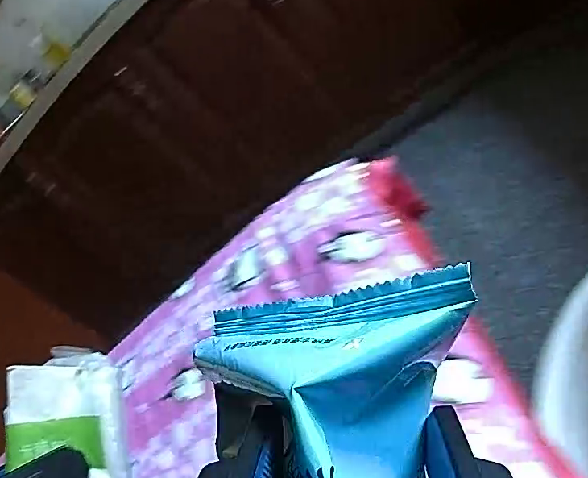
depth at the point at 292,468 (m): 0.099
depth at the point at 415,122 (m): 1.374
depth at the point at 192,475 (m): 0.337
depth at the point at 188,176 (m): 1.377
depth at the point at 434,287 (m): 0.115
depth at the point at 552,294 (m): 0.812
